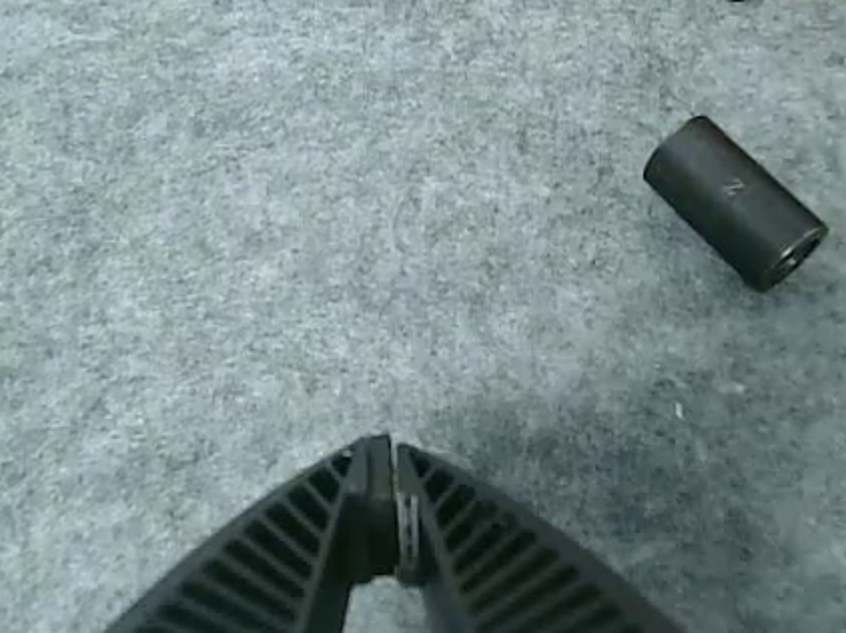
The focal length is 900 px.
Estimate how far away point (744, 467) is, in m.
0.169
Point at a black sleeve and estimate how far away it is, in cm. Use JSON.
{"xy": [736, 205], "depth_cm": 17.4}
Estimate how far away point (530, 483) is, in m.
0.170
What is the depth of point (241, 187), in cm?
20.1
